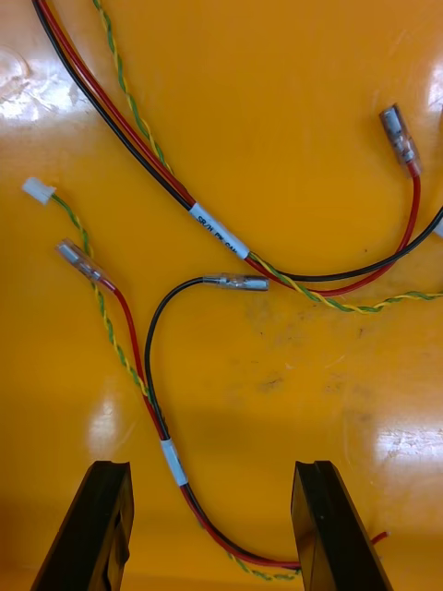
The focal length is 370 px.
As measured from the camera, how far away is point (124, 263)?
0.13m

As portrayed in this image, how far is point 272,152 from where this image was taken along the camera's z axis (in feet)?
0.37

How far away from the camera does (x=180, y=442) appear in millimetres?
147

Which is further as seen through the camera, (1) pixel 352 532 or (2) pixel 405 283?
(2) pixel 405 283

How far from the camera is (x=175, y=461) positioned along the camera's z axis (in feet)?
0.47

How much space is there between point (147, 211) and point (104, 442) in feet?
0.31

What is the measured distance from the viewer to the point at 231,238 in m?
0.12

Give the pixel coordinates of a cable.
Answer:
(172, 462)

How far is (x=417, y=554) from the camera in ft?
0.52

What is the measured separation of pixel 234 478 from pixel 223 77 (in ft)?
0.48

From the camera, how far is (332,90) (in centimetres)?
10.6

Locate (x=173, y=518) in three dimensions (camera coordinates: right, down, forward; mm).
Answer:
(-18, 99, 159)

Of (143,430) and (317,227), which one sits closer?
(317,227)

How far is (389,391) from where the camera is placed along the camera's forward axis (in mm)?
134

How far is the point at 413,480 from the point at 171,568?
11.6cm

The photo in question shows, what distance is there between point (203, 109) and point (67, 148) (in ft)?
0.15

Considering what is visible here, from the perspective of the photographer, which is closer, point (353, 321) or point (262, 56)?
point (262, 56)

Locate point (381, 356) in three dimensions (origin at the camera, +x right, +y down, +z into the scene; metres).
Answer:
(0.060, 0.022, 0.130)
